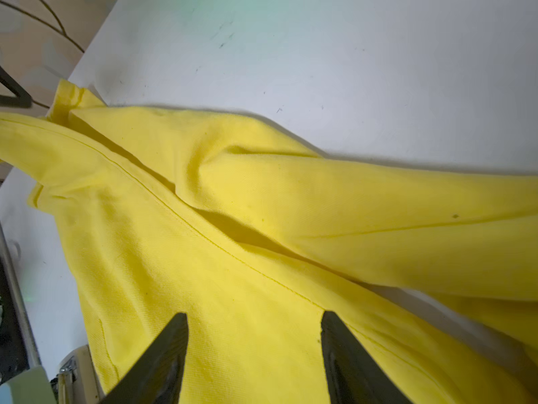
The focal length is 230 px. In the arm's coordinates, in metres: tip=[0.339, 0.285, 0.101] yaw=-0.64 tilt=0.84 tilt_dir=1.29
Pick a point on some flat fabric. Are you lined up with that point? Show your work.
Flat fabric: at (237, 209)
Where the gripper would land, going straight down: (290, 303)
Error right in the picture ≈ -0.041 m
Error up in the picture ≈ 0.068 m
Picture right, in the arm's axes = (cos(yaw), sin(yaw)) = (cos(-0.64), sin(-0.64)) = (0.802, -0.597)
Picture up, in the arm's axes = (-sin(yaw), cos(yaw)) = (0.597, 0.802)
Move = error right * picture right + error up * picture up = -0.041 * (0.802, -0.597) + 0.068 * (0.597, 0.802) = (0.008, 0.079) m
Target = tip + move = (0.339, 0.285) + (0.008, 0.079) = (0.347, 0.364) m
Distance to move = sqrt(0.008^2 + 0.079^2) = 0.079 m
Lined up (within 0.02 m)? 0.079 >= 0.02, so no
